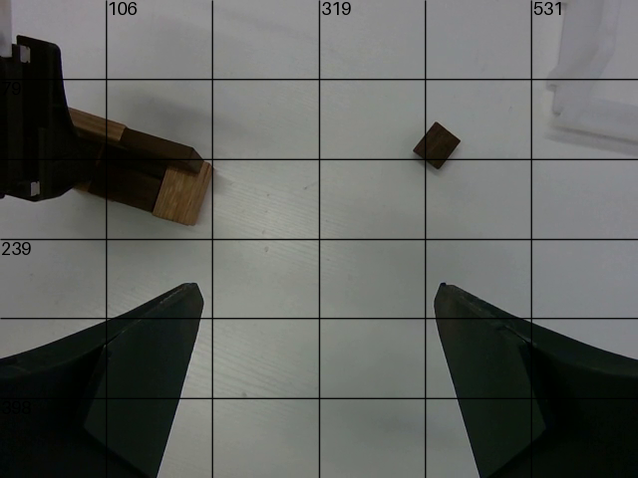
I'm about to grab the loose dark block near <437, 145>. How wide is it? Approx. 3.0 cm.
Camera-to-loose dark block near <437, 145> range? Approx. 35.6 cm.
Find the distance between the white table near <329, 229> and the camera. Approx. 36.4 cm.
